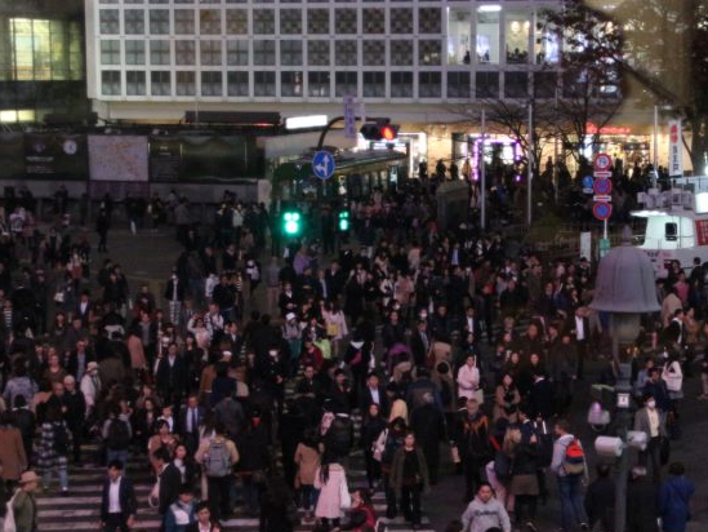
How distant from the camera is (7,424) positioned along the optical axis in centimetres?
1996

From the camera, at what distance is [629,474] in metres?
17.2

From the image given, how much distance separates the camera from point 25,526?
1683 cm

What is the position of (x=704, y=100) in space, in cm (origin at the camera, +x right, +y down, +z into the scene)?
(1282, -607, 5741)

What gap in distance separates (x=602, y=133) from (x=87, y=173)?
29072mm

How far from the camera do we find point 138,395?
2267cm

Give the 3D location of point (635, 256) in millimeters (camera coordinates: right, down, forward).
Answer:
(2535, -89, 14159)

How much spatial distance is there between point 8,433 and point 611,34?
4255cm

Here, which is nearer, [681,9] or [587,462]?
[587,462]

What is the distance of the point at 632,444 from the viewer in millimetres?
15665

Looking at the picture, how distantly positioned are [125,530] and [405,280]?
50.1 feet

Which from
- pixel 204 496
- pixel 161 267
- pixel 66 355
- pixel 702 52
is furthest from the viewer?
pixel 702 52

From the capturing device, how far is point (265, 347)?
25.4 metres

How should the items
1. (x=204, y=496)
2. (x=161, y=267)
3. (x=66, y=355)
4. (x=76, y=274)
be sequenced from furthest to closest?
(x=161, y=267) > (x=76, y=274) > (x=66, y=355) > (x=204, y=496)

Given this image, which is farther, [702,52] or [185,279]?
[702,52]

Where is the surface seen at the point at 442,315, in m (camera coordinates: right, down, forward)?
(1.67, 0.93, 29.55)

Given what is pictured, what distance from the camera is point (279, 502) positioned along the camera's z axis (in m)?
16.4

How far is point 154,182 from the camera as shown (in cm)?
5180

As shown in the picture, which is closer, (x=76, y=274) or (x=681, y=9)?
(x=76, y=274)

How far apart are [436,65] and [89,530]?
61.0 m

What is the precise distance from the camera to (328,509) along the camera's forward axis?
1769cm

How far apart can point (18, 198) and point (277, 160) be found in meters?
8.24

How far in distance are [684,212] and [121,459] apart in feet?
72.5
